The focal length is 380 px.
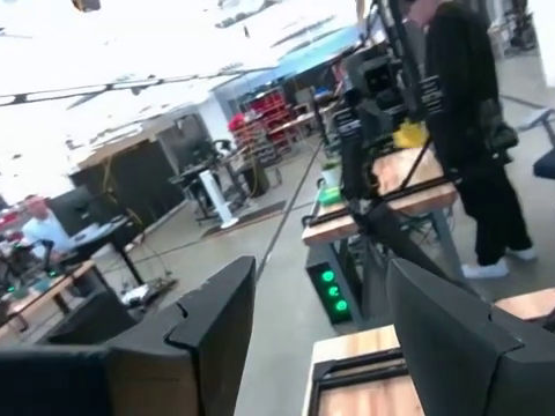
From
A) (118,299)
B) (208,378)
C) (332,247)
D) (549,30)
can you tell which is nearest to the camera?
(208,378)

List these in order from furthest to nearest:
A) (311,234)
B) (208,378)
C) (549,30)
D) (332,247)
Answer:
(549,30) → (332,247) → (311,234) → (208,378)

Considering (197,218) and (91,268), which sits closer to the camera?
(91,268)

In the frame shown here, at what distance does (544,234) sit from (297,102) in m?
4.296

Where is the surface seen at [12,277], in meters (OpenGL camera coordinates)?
(-2.484, -0.656, -3.581)

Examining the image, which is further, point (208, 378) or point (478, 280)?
point (478, 280)

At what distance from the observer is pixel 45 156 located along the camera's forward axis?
16.577 feet

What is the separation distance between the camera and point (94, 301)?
3501 millimetres

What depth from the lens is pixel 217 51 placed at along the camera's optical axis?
5645mm

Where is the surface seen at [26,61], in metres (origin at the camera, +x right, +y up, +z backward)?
(-2.446, 1.425, -3.732)

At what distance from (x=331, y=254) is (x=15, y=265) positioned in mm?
3171

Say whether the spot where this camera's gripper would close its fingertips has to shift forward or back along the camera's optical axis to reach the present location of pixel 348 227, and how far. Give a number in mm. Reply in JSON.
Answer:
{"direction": "forward", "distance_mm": 1766}

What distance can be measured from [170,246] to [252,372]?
12.597ft

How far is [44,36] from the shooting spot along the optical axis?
12.815ft

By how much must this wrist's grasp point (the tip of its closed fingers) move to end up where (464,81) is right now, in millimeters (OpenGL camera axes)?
(838, 599, -1559)

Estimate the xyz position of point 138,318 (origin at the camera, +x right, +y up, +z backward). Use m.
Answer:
(-1.513, -1.202, -4.120)

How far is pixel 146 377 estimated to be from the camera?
41 mm

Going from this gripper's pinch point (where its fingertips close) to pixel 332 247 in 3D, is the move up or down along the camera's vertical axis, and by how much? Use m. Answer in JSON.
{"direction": "down", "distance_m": 0.204}

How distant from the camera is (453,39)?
1.670 metres

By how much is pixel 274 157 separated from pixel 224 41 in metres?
1.918

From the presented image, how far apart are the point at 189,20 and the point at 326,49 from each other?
2066 mm

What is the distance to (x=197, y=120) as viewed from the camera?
599.1 centimetres

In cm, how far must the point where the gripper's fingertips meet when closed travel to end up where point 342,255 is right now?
222.3

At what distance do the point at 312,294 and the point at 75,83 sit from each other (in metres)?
3.487

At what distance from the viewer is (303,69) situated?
584.0 cm

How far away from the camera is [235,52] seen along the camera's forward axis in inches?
223.94
